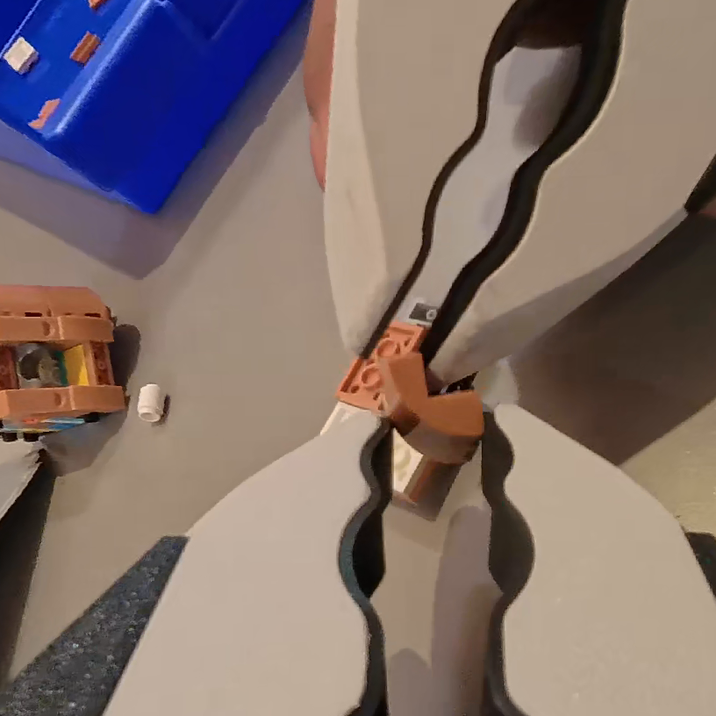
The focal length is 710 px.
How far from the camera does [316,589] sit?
0.275 feet

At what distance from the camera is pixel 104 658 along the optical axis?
3.00 inches

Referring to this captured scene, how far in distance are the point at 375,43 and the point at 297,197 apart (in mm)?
149

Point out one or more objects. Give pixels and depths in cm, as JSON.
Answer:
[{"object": "brown brick", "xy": [417, 401], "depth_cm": 12.6}]

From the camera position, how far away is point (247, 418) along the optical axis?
0.221 metres

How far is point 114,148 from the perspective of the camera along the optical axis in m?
0.277

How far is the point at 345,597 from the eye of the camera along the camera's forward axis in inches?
3.23

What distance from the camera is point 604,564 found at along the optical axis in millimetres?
84

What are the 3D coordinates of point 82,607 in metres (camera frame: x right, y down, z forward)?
(-0.084, 0.079, 0.220)

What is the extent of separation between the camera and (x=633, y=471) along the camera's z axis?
14.5cm

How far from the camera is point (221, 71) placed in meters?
0.304

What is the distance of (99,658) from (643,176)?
0.106m

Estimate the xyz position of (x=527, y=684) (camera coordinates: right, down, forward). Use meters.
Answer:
(0.018, 0.034, 0.068)
